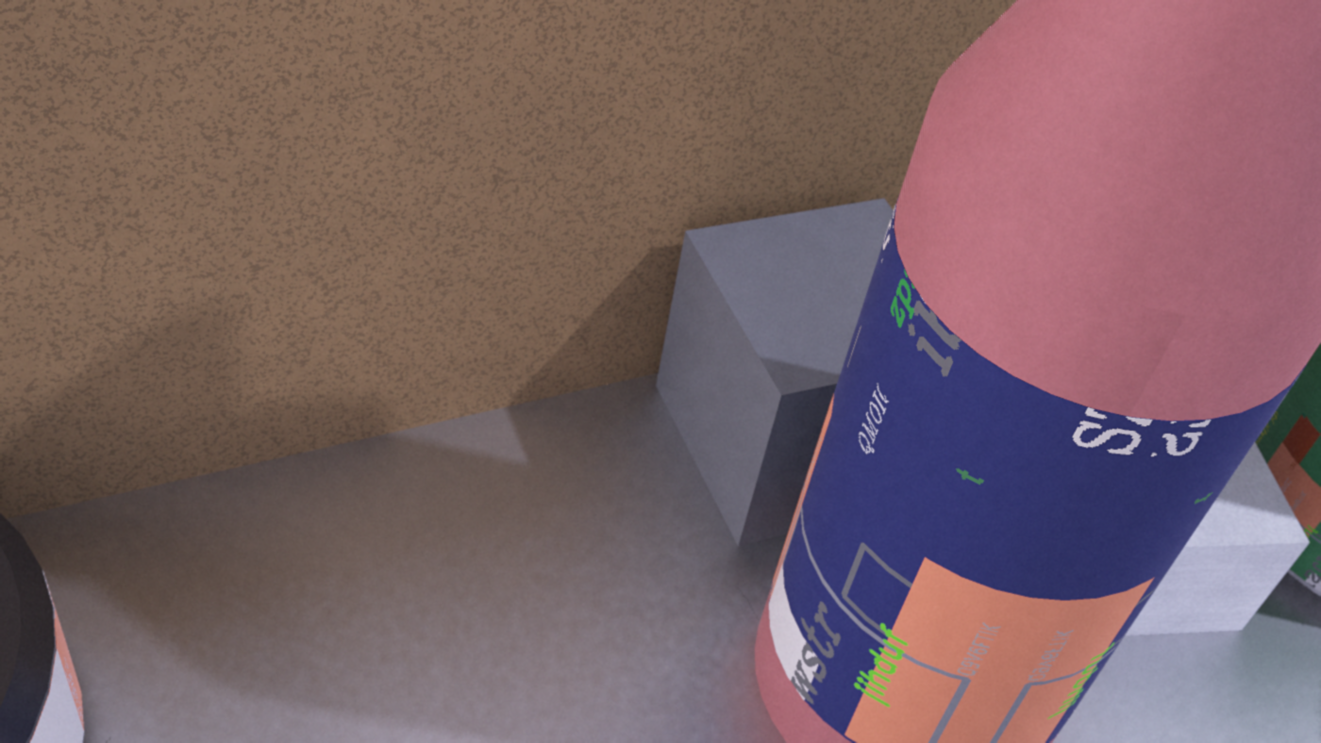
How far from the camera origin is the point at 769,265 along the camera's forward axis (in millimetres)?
272

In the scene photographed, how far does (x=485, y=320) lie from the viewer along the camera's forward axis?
10.86 inches

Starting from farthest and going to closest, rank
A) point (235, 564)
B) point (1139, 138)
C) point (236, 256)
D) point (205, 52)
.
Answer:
1. point (235, 564)
2. point (236, 256)
3. point (205, 52)
4. point (1139, 138)

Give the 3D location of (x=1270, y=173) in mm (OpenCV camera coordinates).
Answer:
(66, -21, 152)

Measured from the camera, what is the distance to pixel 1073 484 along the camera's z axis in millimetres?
180

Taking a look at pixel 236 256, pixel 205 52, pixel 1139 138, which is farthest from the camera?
pixel 236 256

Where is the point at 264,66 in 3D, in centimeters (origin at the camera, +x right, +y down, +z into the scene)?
(-6.0, -4.7, 21.6)

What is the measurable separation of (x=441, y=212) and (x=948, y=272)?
0.357 ft

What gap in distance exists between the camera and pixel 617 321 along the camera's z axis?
0.292 metres

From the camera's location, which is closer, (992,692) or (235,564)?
(992,692)

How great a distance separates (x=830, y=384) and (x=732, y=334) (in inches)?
0.88

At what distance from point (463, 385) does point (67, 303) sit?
8.1cm

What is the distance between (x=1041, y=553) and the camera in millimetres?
191

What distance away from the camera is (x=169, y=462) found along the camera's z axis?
0.269m

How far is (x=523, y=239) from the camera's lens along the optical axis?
26.4 cm

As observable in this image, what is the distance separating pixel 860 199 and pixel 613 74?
73 mm

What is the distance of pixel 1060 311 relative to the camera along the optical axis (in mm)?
163

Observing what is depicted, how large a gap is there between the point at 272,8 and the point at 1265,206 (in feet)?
0.460

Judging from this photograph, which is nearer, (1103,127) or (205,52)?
(1103,127)

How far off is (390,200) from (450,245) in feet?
0.056

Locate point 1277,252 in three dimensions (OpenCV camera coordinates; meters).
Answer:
(0.068, -0.013, 0.156)

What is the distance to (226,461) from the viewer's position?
275 millimetres

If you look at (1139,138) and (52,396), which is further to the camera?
(52,396)
